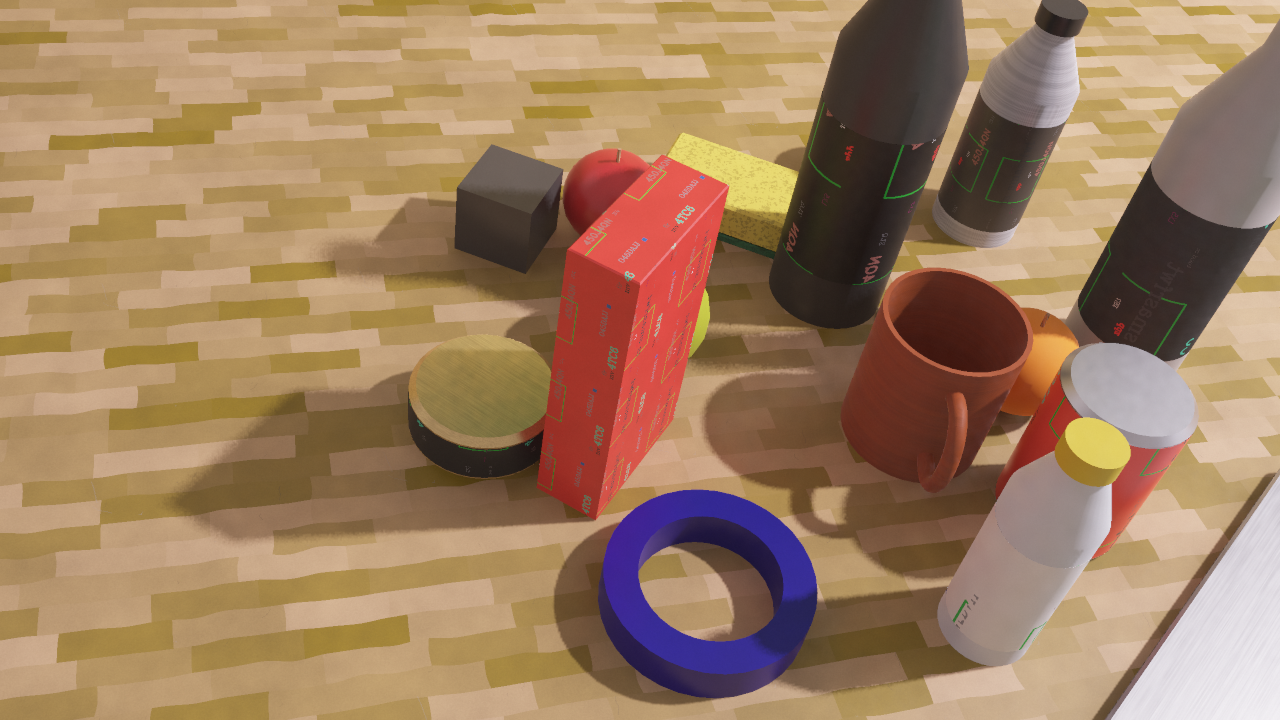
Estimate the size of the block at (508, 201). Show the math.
Physical size ≈ 7.1 cm
Edges: (488, 260), (525, 156)
Size in the image = √((525 − 488)² + (260 − 156)²) = 110 px
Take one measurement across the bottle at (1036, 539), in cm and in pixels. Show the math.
Physical size ≈ 5.0 cm
Edges: (992, 510), (1082, 570)
Size in the image = √((1082 − 992)² + (570 − 510)²) = 108 px
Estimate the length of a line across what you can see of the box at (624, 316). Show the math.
Physical size ≈ 19.9 cm
Edges: (578, 509), (663, 155)
Size in the image = √((663 − 578)² + (509 − 155)²) = 364 px
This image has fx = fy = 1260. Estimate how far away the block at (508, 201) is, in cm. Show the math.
Depth = focal length × physical size ÷ size in the image = 1260 × 7.1 ÷ 110 = 81.3 cm
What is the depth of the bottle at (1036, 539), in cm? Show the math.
Depth = focal length × physical size ÷ size in the image = 1260 × 5.0 ÷ 108 = 58.3 cm
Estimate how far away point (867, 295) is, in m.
0.807
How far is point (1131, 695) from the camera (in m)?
0.648
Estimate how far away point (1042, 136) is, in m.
0.832
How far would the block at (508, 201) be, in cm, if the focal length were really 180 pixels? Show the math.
Depth = focal length × physical size ÷ size in the image = 180 × 7.1 ÷ 110 = 11.6 cm
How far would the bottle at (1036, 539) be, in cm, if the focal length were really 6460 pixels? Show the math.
Depth = focal length × physical size ÷ size in the image = 6460 × 5.0 ÷ 108 = 299.1 cm
